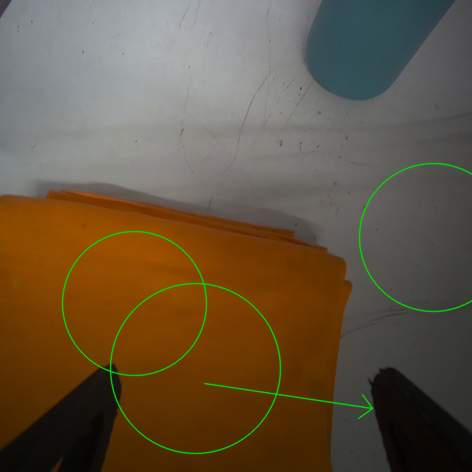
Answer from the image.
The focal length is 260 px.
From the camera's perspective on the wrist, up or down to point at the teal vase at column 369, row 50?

Aiming the end effector at the teal vase at column 369, row 50 requires, in the camera image, a move up.

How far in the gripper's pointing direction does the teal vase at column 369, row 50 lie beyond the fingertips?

Along the gripper's pointing direction, the teal vase at column 369, row 50 lies ahead of the fingertips by 7.7 inches.

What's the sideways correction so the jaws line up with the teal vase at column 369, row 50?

Laterally, the teal vase at column 369, row 50 lies away from the gripper tips by 3.8 inches right.

